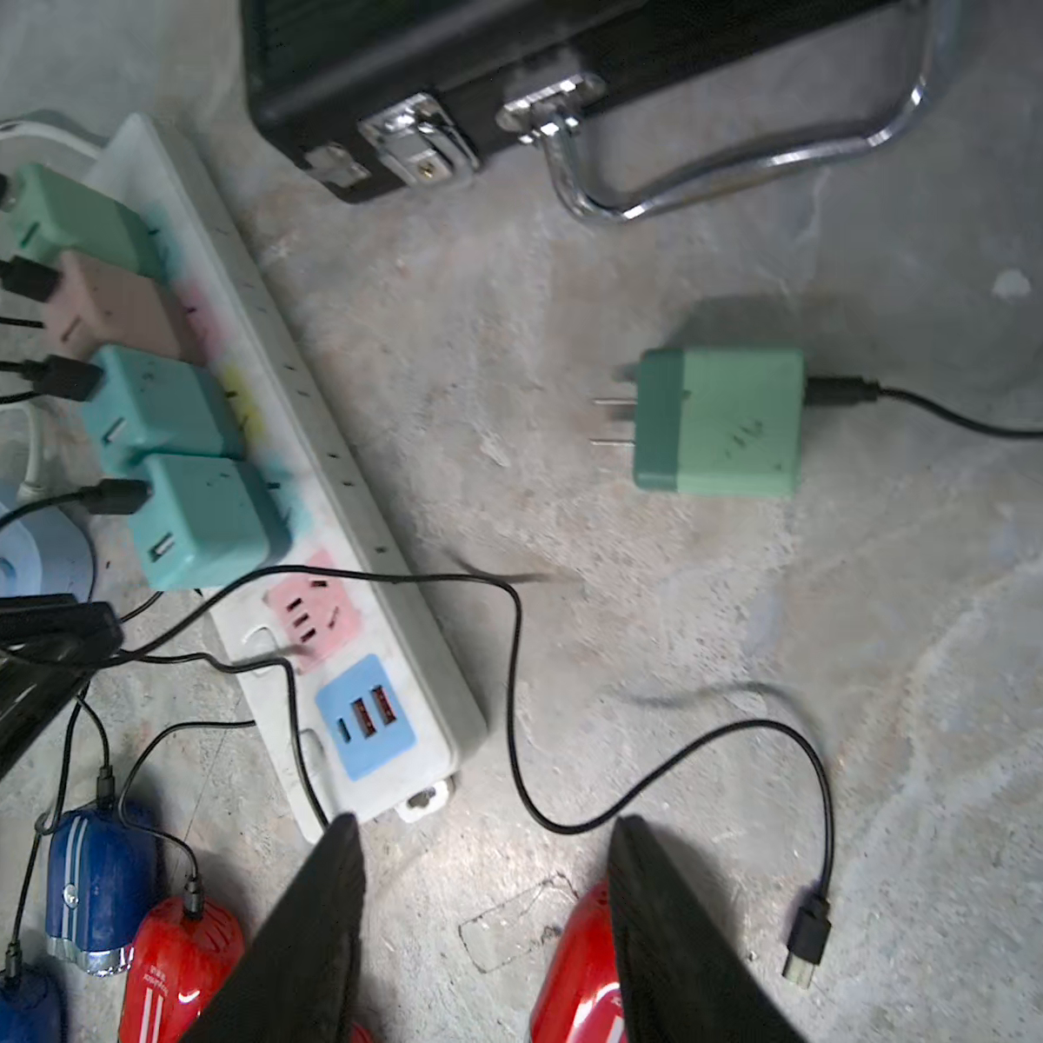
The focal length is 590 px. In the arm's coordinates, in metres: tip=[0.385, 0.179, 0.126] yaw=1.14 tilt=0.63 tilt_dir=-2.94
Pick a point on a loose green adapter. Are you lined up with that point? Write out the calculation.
Loose green adapter: pixel (718, 434)
Where the gripper would land if lowered vertically: (617, 680)
Offset right in the picture: about 0.033 m
Offset up in the picture: about 0.076 m
Picture right, in the arm's axes = (cos(yaw), sin(yaw)) = (cos(1.14), sin(1.14)) = (0.418, 0.909)
Picture up, in the arm's axes = (-sin(yaw), cos(yaw)) = (-0.909, 0.418)
Move = offset right * picture right + offset up * picture up = 0.033 * (0.418, 0.909) + 0.076 * (-0.909, 0.418) = (-0.055, 0.062) m
New position = tip + move = (0.385, 0.179) + (-0.055, 0.062) = (0.330, 0.241) m
Length of the move = sqrt((-0.055)^2 + 0.062^2) = 0.083 m
Lined up (within 0.02 m)? 0.083 >= 0.02, so no
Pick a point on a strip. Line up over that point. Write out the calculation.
Strip: pixel (317, 482)
Where the gripper would land if lowered vertically: (617, 680)
Offset right in the picture: about -0.108 m
Offset up in the picture: about 0.066 m
Picture right, in the arm's axes = (cos(yaw), sin(yaw)) = (cos(1.14), sin(1.14)) = (0.418, 0.909)
Picture up, in the arm's axes = (-sin(yaw), cos(yaw)) = (-0.909, 0.418)
Move = offset right * picture right + offset up * picture up = -0.108 * (0.418, 0.909) + 0.066 * (-0.909, 0.418) = (-0.105, -0.071) m
New position = tip + move = (0.385, 0.179) + (-0.105, -0.071) = (0.280, 0.108) m
Length of the move = sqrt((-0.105)^2 + (-0.071)^2) = 0.127 m
Lined up before moving (within 0.02 m)? 0.127 >= 0.02, so no
